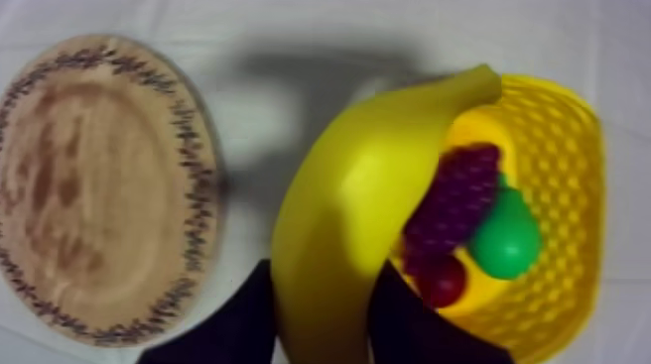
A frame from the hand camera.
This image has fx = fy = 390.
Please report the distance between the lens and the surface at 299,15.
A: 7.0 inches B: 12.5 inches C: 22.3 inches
B
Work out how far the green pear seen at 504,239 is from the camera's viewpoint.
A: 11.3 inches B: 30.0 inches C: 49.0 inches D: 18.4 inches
A
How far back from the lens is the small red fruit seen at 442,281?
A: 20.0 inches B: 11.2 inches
B
